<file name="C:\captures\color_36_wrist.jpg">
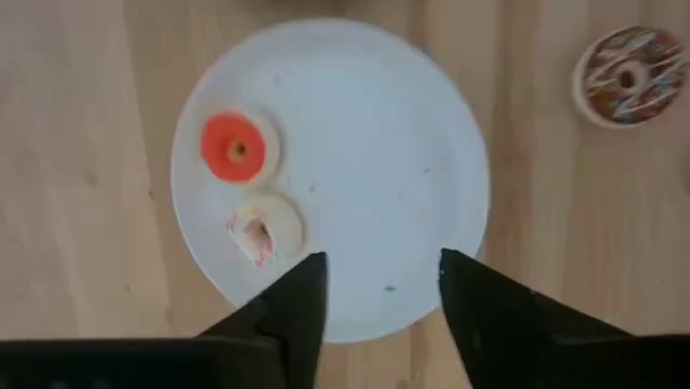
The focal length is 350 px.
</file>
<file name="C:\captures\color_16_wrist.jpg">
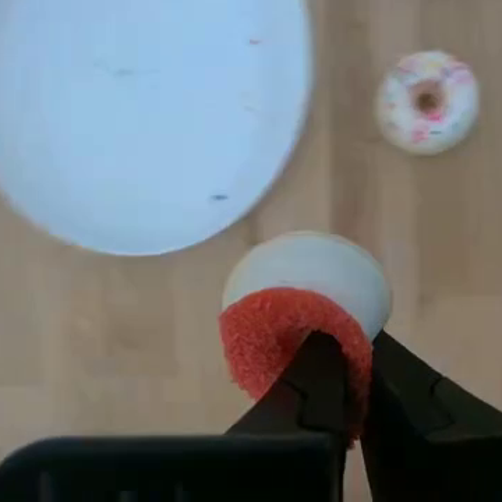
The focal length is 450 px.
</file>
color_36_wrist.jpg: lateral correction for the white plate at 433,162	right
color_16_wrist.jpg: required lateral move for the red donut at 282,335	left
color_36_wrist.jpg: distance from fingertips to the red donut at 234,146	14 cm
